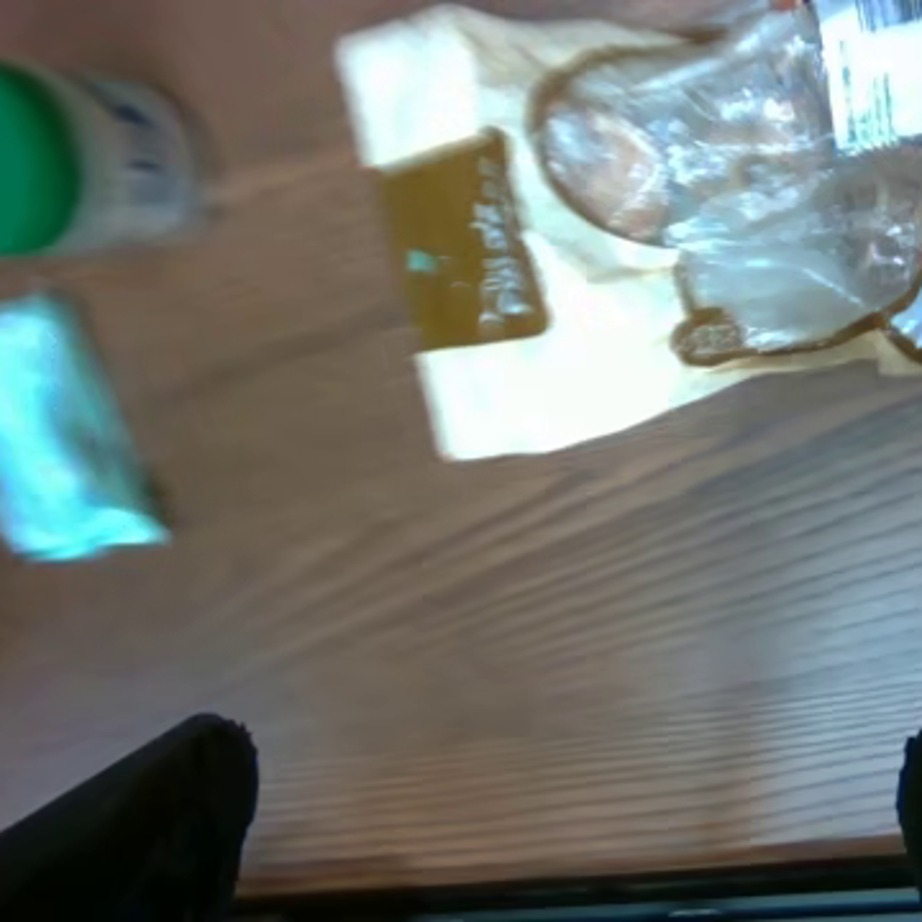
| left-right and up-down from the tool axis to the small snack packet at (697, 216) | right by 3.8 centimetres, up by 3.0 centimetres |
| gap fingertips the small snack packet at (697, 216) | 21.8 centimetres |
